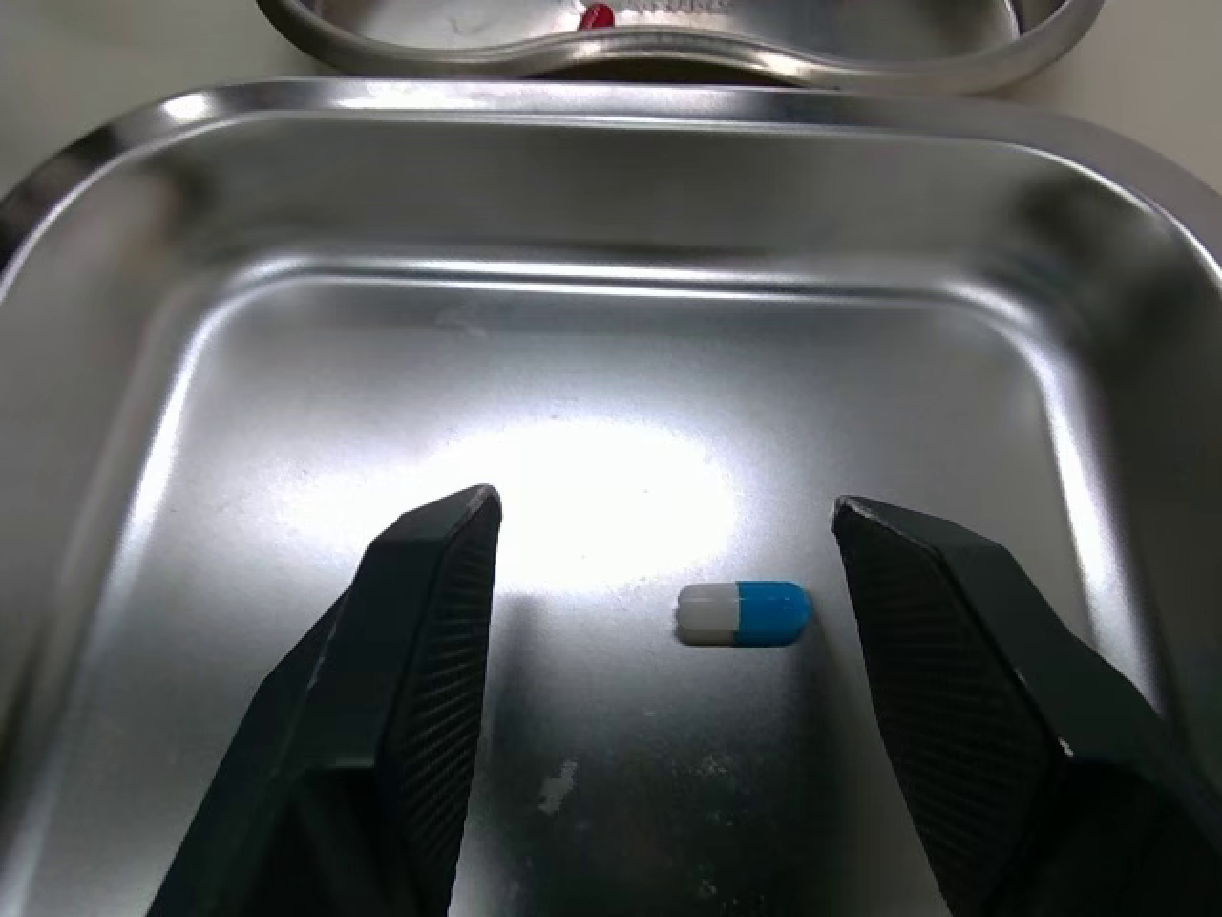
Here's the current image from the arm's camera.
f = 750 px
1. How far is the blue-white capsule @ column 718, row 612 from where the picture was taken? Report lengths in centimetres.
11.6 cm
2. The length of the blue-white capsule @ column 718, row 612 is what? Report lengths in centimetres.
2.0 cm
